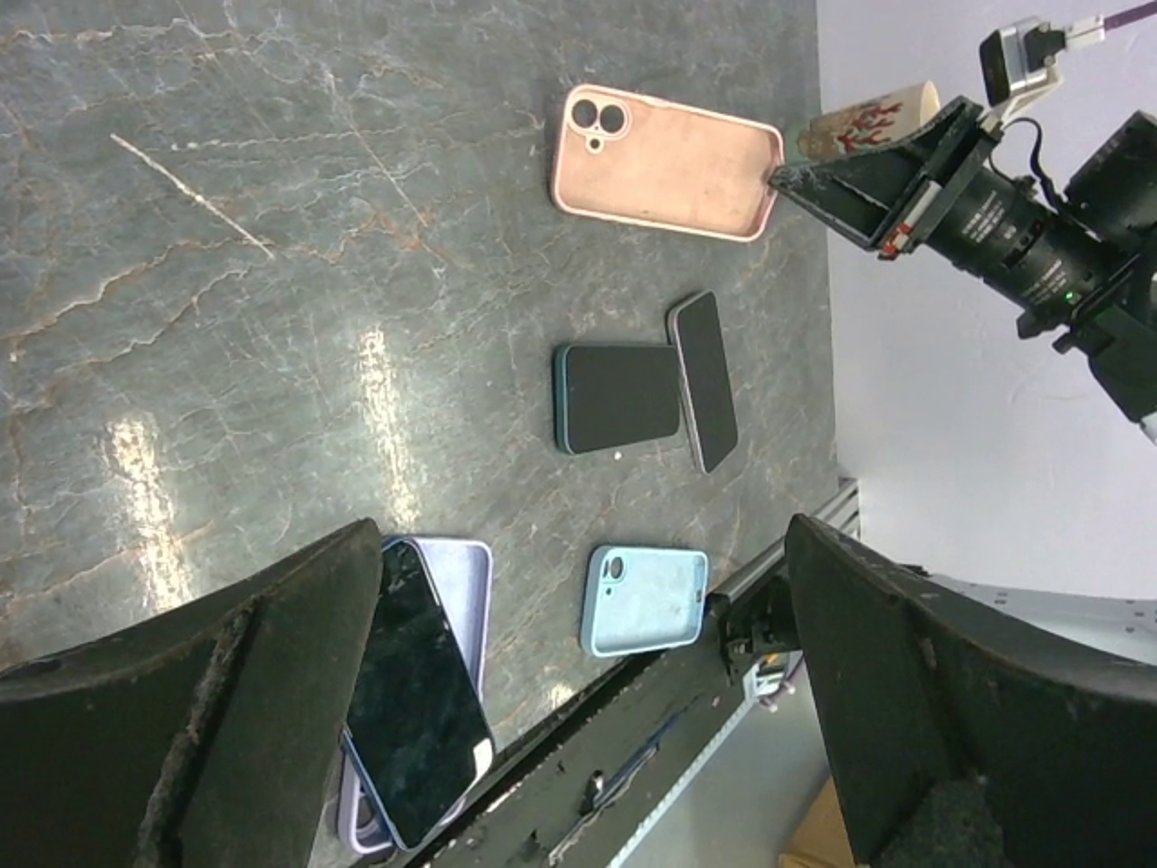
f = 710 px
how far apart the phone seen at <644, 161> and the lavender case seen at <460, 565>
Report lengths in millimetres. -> 276 millimetres
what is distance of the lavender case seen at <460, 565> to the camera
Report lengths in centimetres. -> 38.5 centimetres
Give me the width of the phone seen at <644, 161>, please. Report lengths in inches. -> 3.0 inches
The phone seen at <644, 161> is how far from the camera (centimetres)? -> 45.3 centimetres
